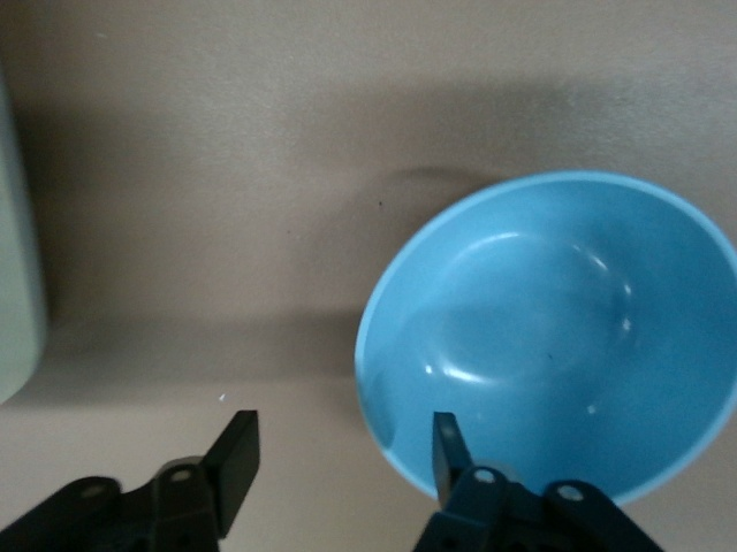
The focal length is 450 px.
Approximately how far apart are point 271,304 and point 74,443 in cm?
13.2

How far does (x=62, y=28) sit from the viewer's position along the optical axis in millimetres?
166

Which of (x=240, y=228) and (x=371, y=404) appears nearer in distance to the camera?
(x=371, y=404)

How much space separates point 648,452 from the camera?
0.569 feet

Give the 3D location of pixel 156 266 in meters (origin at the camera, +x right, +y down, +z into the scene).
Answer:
(-0.095, -0.007, 0.196)

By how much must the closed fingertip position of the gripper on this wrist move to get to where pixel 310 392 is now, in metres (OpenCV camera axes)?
(-0.020, -0.008, 0.053)

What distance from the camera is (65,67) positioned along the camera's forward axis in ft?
0.558

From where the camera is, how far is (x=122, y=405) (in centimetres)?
22.0

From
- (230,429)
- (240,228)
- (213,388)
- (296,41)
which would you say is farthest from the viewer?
(213,388)

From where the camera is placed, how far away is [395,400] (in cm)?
17.5

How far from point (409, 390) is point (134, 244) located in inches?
5.27

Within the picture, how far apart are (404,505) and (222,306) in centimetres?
14.4

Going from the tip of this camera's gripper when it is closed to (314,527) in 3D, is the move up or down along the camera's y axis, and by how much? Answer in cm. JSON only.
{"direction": "down", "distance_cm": 7.4}

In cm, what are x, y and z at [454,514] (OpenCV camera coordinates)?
(1.7, 4.9, 9.3)

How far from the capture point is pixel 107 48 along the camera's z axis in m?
0.168

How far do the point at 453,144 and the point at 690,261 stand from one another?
0.097 meters

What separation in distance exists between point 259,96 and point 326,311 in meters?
0.094

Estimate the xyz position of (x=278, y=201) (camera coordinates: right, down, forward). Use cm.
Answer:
(-3.9, -3.3, 18.7)

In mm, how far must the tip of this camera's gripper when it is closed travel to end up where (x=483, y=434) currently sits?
66

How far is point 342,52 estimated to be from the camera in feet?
0.554

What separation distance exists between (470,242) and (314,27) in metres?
0.102

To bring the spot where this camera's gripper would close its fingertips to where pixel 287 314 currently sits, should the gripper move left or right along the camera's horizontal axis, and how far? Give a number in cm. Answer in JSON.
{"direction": "left", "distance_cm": 2.8}

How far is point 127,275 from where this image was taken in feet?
0.648

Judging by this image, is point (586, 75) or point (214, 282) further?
point (214, 282)

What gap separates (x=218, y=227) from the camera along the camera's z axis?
0.191 metres

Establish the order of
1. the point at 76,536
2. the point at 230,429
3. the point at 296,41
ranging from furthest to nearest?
the point at 296,41 > the point at 230,429 > the point at 76,536

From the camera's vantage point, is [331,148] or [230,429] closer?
[230,429]
